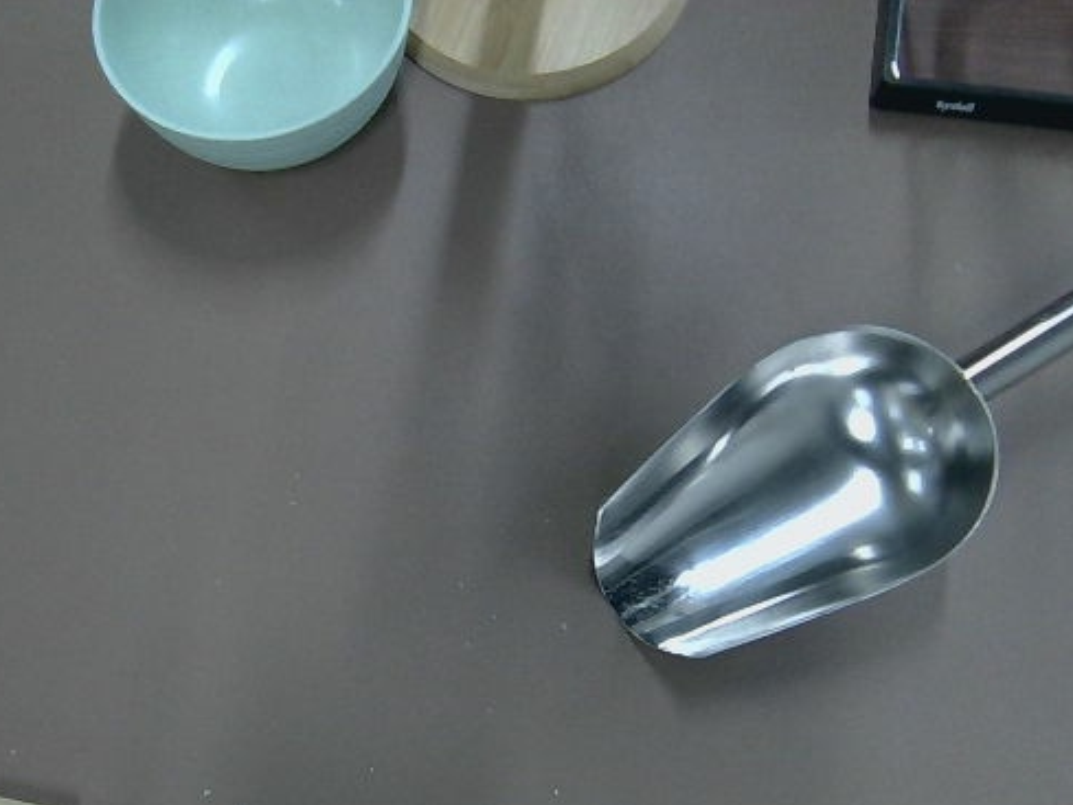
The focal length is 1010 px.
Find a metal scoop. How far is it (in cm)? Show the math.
Pixel: (837, 472)
Endpoints: (828, 334), (920, 571)
Span in the image = sqrt((920 - 828)**2 + (571 - 334)**2) = 254 px
Actual span ~ 9.4 cm
Depth = focal length * actual span / span in the image = 1010 * 9.4 / 254 = 37.4 cm
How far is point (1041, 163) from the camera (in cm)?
43.2
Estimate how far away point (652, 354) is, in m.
0.42
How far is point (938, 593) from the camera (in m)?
0.39
